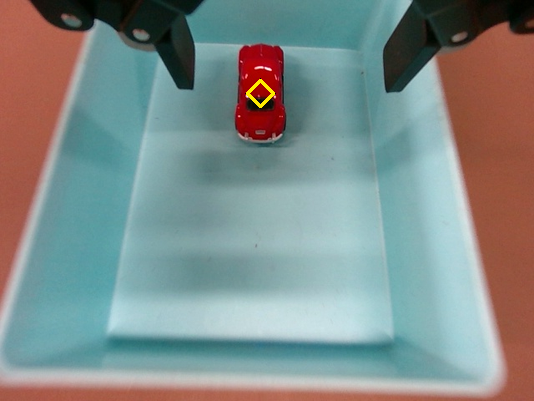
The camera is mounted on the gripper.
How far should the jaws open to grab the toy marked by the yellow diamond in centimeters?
In reality, the toy marked by the yellow diamond is 4.0 cm wide.
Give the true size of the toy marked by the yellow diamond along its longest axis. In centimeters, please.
Along its longest axis, the toy marked by the yellow diamond measures 8.8 cm.
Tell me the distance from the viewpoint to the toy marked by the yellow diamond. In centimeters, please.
The depth of the toy marked by the yellow diamond is 27.7 cm.
